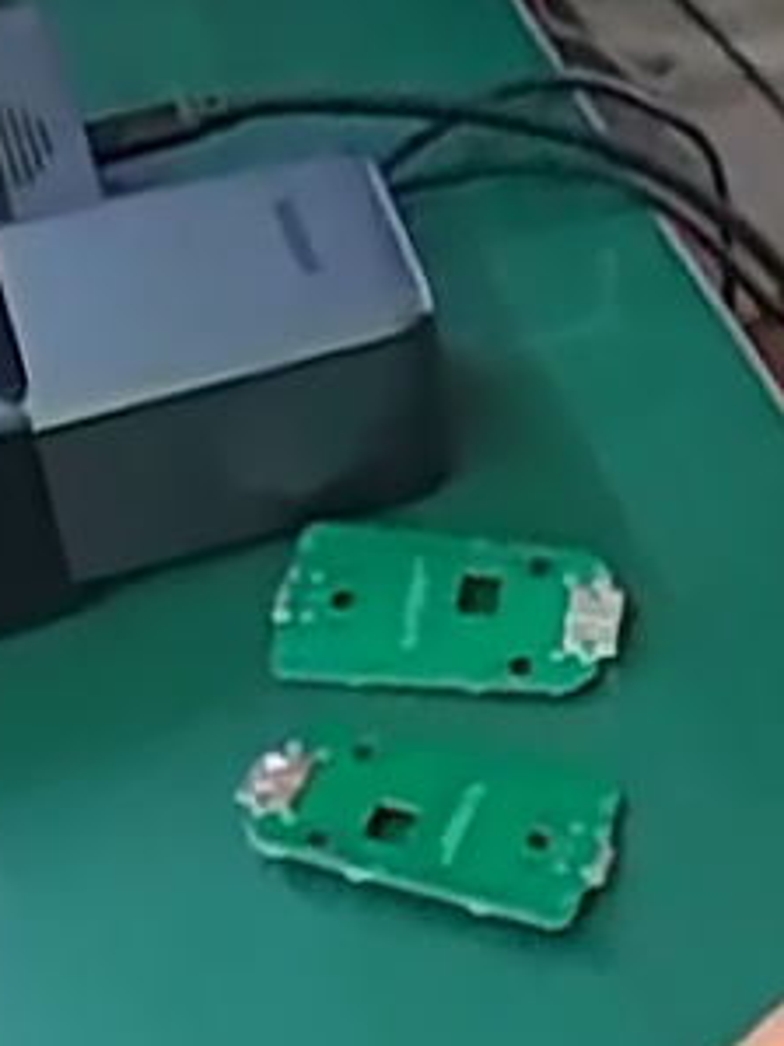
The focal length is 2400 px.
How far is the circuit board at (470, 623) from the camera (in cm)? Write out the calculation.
Endpoints: (272, 603), (626, 625)
Actual span ≈ 6.6 cm
Apparent span = sqrt((626 - 272)^2 + (625 - 603)^2) = 355 px
Distance from the camera = focal length * actual span / apparent span = 2400 * 6.6 / 355 = 44.6 cm
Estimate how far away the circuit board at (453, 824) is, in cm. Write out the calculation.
Endpoints: (241, 780), (615, 863)
Actual span ≈ 6.6 cm
Apparent span = sqrt((615 - 241)^2 + (863 - 780)^2) = 383 px
Distance from the camera = focal length * actual span / apparent span = 2400 * 6.6 / 383 = 41.4 cm
